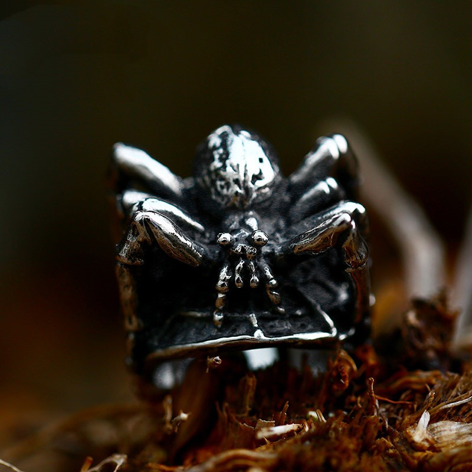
The real width of the baby spider figure is roughly 2.2 cm.
